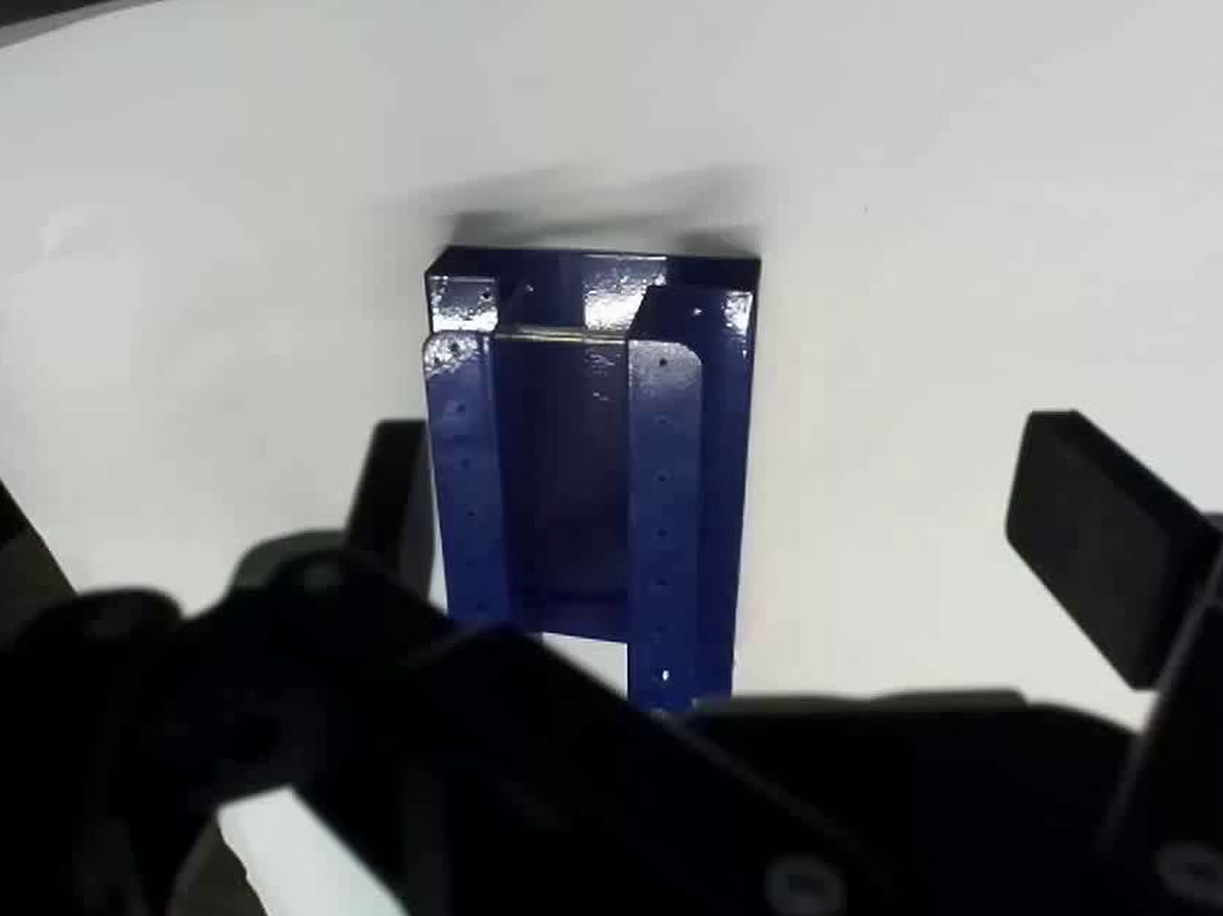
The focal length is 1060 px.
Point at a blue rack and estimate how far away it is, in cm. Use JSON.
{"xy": [577, 481], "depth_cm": 42.1}
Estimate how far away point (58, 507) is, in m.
0.541
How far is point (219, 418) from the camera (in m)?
0.497
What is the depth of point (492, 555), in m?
0.414
